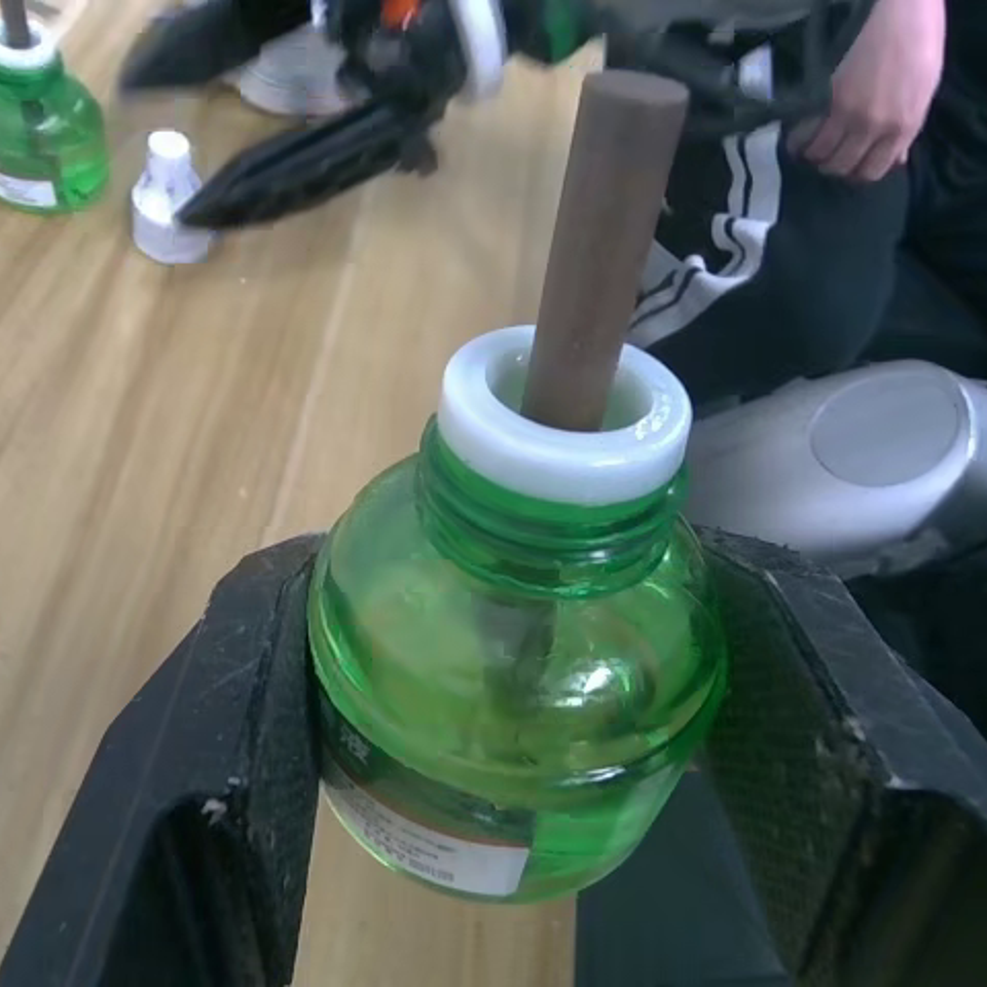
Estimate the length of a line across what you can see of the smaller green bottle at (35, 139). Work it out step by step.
Actual size: about 5.4 cm
Opposite edges: (24, 49), (44, 212)
Apparent size = sqrt((44 - 24)^2 + (212 - 49)^2) = 164 px
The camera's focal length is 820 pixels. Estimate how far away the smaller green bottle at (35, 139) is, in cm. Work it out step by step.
Depth = focal length * actual size / apparent size = 820 * 5.4 / 164 = 27.0 cm
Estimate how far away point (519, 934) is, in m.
0.196
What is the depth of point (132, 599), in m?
0.231
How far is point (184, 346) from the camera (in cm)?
28.1
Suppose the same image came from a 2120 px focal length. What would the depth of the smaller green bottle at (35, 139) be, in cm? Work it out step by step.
Depth = focal length * actual size / apparent size = 2120 * 5.4 / 164 = 69.8 cm
